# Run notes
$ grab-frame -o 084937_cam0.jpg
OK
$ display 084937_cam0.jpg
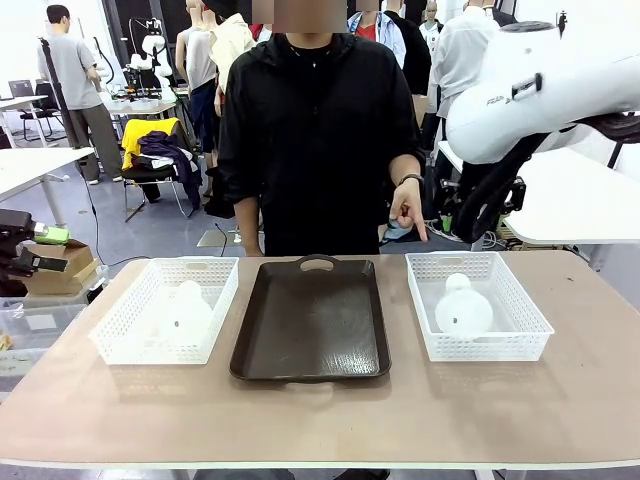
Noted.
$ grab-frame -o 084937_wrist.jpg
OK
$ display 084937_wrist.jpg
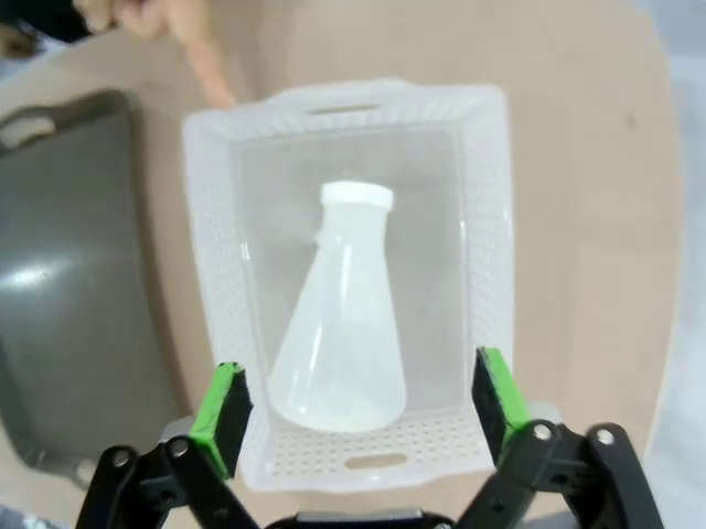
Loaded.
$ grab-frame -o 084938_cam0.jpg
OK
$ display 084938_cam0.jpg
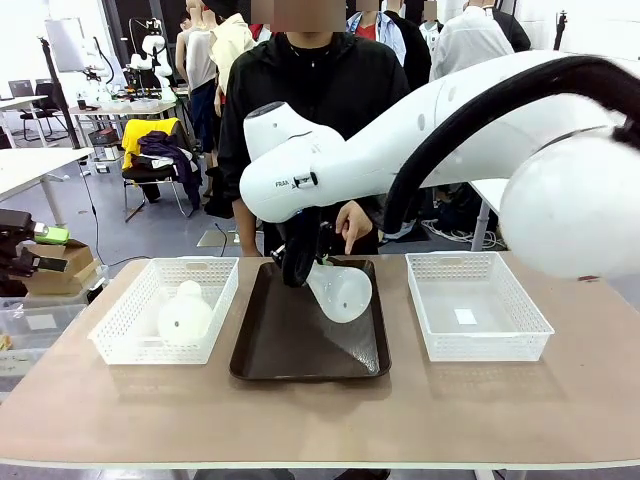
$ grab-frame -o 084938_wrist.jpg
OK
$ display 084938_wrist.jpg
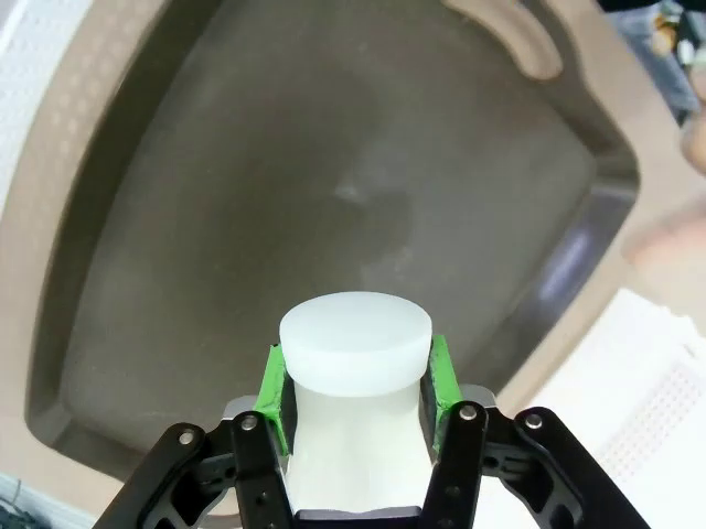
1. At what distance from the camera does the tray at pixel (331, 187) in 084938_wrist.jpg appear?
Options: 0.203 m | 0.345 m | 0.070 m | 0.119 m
0.203 m
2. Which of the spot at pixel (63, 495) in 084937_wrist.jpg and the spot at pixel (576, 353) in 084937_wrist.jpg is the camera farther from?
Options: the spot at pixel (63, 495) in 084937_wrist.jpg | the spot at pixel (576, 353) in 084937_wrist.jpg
the spot at pixel (63, 495) in 084937_wrist.jpg
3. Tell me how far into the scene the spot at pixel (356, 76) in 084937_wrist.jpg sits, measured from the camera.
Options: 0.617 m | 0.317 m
0.317 m
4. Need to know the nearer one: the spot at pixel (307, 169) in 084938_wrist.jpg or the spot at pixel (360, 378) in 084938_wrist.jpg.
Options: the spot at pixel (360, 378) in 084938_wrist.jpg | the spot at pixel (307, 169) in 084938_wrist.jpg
the spot at pixel (360, 378) in 084938_wrist.jpg
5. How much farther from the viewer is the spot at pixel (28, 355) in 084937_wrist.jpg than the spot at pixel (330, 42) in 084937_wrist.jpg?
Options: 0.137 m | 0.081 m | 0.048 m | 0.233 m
0.048 m
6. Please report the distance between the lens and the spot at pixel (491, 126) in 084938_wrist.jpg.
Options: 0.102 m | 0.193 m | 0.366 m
0.193 m
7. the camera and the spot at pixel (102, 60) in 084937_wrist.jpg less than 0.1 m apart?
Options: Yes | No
No
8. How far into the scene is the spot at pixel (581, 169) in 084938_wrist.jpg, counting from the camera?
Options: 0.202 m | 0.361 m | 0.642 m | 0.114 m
0.202 m
